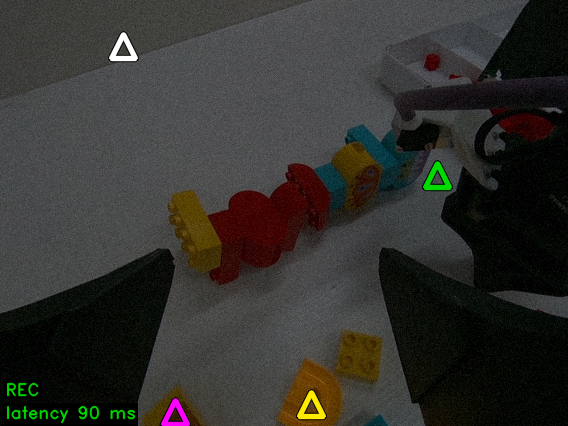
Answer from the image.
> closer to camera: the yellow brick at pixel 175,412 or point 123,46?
the yellow brick at pixel 175,412
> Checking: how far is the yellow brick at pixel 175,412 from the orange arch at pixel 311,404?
9.8cm
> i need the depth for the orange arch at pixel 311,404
25.6cm
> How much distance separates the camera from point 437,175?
37.9cm
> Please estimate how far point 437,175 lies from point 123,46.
48.4cm
